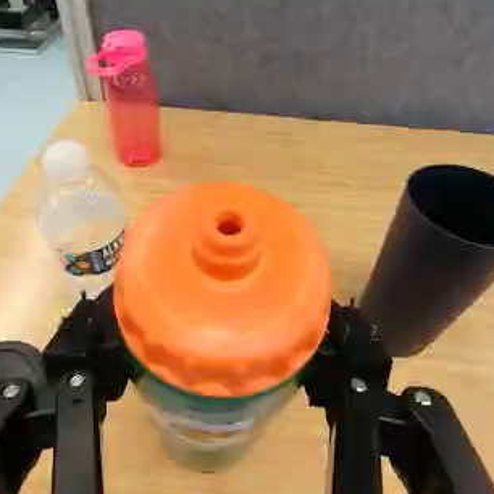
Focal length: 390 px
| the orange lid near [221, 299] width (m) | 0.065 |
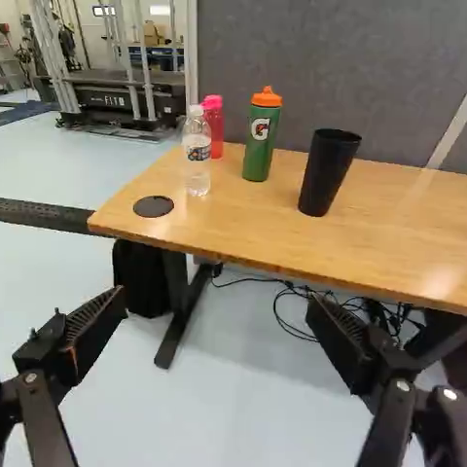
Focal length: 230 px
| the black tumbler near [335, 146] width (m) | 0.073 |
